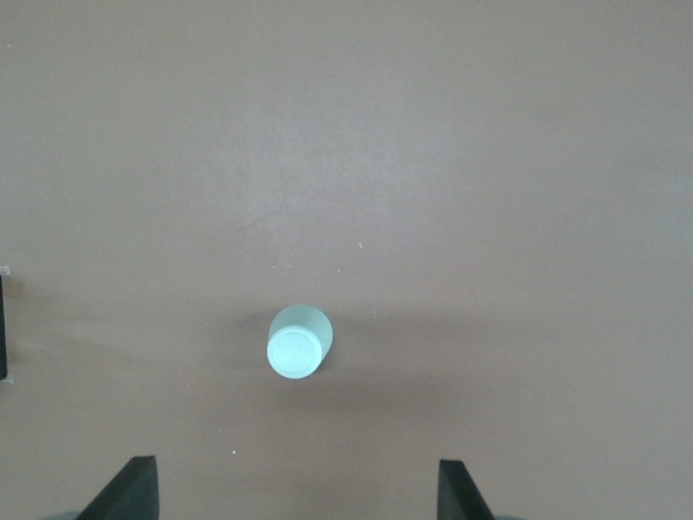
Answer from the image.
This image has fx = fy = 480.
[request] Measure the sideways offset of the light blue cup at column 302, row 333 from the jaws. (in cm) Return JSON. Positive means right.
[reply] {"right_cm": -1.9}
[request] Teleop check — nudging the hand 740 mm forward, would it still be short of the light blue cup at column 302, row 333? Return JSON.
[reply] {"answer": false}
